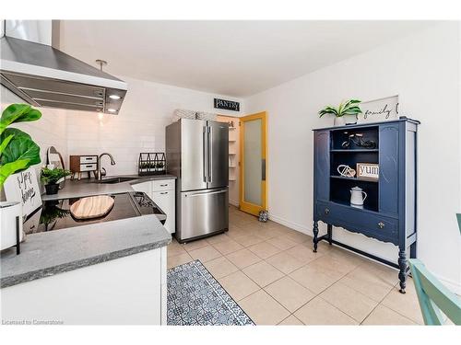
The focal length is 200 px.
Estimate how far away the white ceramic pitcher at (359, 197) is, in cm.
223.0
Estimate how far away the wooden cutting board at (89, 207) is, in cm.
129.8
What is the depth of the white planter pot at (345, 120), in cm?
246.3
